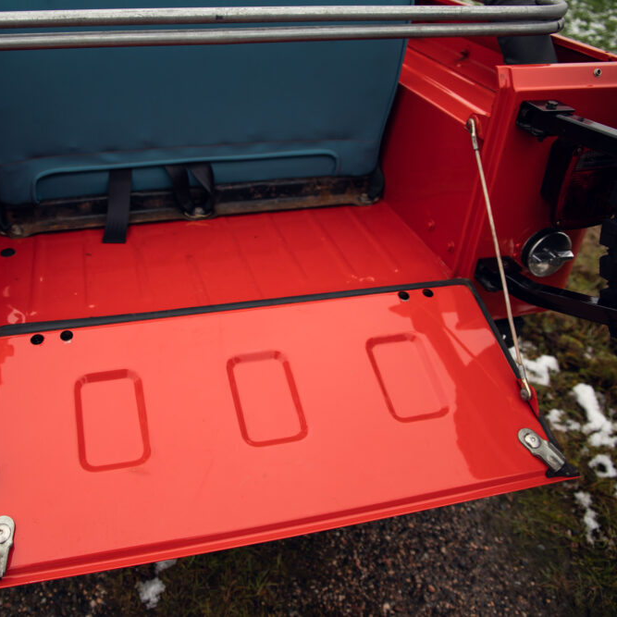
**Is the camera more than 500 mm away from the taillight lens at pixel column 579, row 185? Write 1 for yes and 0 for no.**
1

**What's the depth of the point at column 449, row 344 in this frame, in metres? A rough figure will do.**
Approx. 1.20 m.

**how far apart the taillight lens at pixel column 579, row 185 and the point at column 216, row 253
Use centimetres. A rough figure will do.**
Approx. 67 cm.

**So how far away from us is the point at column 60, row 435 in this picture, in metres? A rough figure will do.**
Approx. 1.05 m.

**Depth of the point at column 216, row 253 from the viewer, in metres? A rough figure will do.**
Approx. 1.39 m.

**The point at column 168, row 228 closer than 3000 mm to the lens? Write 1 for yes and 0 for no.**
1

